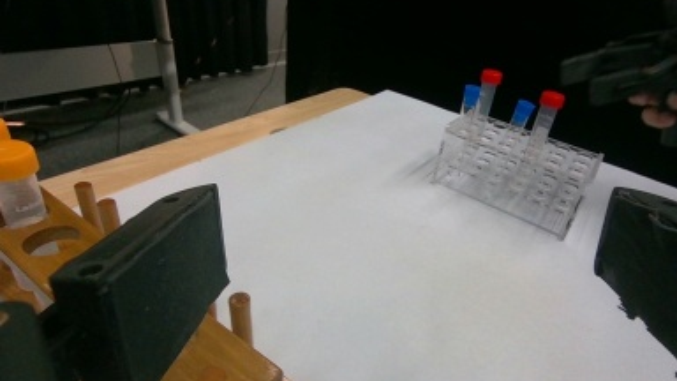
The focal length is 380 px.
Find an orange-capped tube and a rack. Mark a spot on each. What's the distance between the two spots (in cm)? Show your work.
Orange-capped tube: pixel (20, 180), depth ≈ 17.6 cm
Rack: pixel (55, 239), depth ≈ 18.5 cm
Difference in the image plane ≈ 3.0 cm
Depth difference = 18.5 - 17.6 = 0.9 cm
Straight-line distance = √(difference in the image plane² + depth difference²) = √(3.0² + 0.9²) = 3.1 cm
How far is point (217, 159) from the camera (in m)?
0.429
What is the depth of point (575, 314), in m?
0.306
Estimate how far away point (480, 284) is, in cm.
31.9
